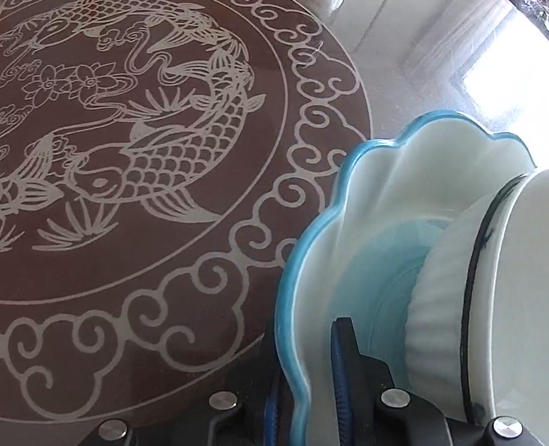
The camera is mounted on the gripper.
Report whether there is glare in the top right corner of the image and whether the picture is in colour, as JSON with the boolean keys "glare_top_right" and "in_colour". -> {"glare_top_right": true, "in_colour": true}
Between the spot at (380, 429) and the white carp design at pixel (84, 138), how far is it in millimetres? Return JSON. -> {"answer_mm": 173}
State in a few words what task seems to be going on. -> handling or stacking bowls
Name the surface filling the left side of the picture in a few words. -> brown table with ornate pattern
